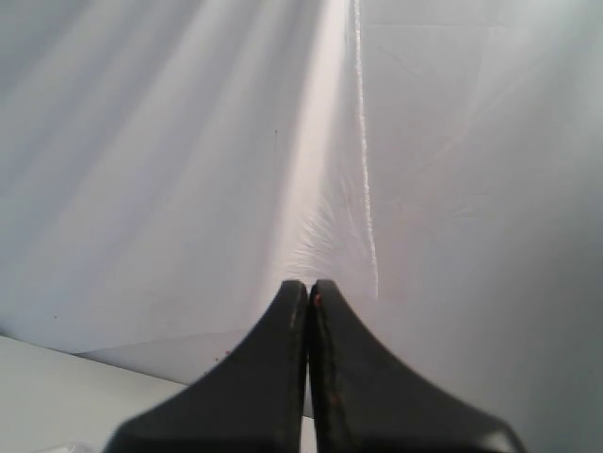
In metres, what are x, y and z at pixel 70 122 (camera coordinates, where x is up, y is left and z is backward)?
(0.138, 0.371, -0.755)

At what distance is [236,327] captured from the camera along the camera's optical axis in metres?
0.771

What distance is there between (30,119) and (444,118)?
2.148ft

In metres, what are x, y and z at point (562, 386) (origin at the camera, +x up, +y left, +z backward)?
(-0.267, -0.391, -0.702)

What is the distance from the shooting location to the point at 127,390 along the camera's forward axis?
79.0 centimetres

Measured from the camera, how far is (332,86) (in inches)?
27.16

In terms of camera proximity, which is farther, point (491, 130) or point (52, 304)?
point (52, 304)

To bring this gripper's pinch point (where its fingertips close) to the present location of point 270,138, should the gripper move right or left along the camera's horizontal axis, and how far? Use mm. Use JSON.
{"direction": "left", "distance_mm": 47}

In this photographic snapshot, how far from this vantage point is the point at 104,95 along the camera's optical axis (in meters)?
0.739

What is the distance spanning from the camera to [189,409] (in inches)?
2.38

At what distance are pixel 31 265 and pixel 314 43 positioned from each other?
61.0cm

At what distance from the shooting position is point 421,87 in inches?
26.60

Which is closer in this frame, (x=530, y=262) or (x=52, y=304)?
(x=530, y=262)

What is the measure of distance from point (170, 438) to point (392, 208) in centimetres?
68.2

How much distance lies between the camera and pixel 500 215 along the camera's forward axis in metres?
0.687

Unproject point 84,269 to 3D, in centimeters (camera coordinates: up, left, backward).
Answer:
(-10.5, 37.0, -80.1)

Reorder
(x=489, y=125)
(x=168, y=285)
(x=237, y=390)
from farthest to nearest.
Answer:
(x=168, y=285) > (x=489, y=125) > (x=237, y=390)

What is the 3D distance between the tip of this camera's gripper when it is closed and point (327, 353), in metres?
0.040

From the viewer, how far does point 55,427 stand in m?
0.667

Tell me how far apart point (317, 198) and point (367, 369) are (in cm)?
65.6

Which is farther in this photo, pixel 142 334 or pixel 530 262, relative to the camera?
pixel 142 334

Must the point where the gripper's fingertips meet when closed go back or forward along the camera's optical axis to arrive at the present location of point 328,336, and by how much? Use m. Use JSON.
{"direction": "back", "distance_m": 0.033}

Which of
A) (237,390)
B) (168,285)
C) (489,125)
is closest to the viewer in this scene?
(237,390)

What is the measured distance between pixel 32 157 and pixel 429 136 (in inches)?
25.23

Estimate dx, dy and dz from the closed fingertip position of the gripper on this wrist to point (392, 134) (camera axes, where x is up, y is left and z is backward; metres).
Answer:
(0.144, -0.136, -0.575)

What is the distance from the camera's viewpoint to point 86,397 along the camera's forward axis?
74.8cm

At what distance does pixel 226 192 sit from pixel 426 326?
37.8 centimetres
